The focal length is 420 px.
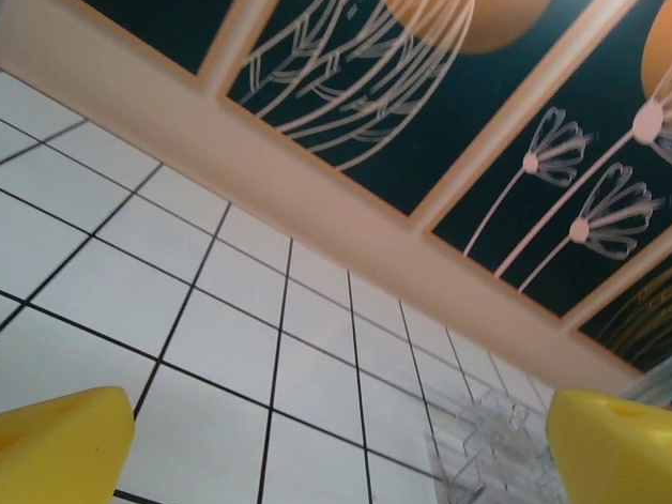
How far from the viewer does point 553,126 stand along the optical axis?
57.3 cm

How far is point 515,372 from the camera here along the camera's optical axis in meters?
0.732

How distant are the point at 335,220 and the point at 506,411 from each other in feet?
1.207

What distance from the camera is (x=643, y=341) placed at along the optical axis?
2.529ft

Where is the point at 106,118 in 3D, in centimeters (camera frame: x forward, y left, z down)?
(53.9, 29.5, -17.2)

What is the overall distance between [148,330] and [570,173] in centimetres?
58.6

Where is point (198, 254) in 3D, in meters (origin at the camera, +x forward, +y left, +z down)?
(0.451, 0.147, 0.002)

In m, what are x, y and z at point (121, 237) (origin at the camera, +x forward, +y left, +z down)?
(0.399, 0.204, -0.014)

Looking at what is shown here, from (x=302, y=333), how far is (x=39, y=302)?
0.797 feet

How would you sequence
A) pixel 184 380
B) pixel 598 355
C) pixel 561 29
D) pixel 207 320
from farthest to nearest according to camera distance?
pixel 598 355, pixel 561 29, pixel 207 320, pixel 184 380

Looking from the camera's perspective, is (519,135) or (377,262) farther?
(377,262)

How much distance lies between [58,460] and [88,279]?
12.11 inches

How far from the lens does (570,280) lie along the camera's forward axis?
698 millimetres

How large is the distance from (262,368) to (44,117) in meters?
0.376

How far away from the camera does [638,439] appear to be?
0.069m

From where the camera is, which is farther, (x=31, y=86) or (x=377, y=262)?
(x=377, y=262)

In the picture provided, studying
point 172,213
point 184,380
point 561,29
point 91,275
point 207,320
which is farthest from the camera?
point 561,29

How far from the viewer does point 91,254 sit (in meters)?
0.361

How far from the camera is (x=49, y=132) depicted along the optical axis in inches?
17.89

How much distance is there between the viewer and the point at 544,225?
2.121ft

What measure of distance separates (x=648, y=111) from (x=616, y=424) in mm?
656

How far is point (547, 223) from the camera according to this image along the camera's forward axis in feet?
2.118

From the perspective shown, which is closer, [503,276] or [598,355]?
[503,276]
